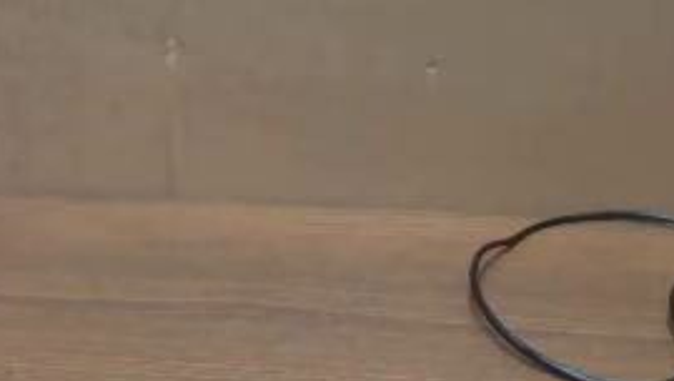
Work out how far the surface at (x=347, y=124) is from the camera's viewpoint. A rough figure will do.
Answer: It's roughly 0.61m from the lens.
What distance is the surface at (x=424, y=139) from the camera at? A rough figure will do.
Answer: It's roughly 0.61m from the lens.
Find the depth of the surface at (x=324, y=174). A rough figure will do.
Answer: Close to 0.63m.
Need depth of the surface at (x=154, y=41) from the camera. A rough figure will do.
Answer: About 0.60m from the camera.
